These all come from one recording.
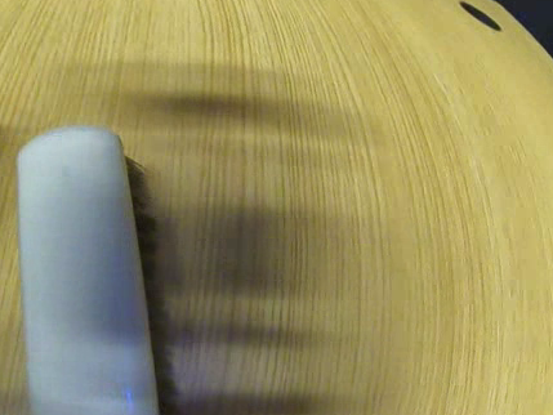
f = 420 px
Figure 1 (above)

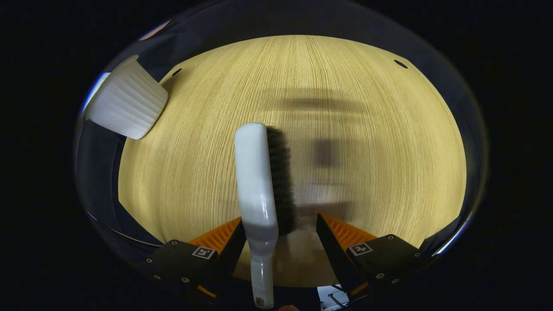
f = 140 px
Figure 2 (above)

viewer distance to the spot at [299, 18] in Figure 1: 0.21 m
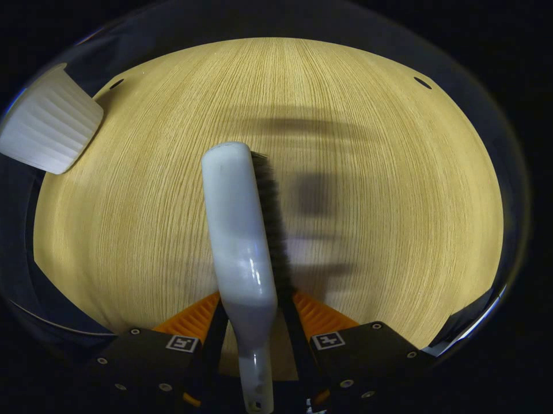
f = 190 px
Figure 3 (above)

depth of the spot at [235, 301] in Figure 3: 0.10 m
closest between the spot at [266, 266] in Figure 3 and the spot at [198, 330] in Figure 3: The spot at [198, 330] in Figure 3
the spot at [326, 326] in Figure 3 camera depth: 0.08 m
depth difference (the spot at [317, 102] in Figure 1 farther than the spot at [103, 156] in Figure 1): 0.07 m
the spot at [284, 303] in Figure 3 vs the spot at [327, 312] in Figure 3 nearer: The spot at [327, 312] in Figure 3
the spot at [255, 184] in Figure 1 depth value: 0.15 m
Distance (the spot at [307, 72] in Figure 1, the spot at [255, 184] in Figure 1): 0.08 m
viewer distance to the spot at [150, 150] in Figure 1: 0.15 m
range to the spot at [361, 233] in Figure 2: 0.09 m
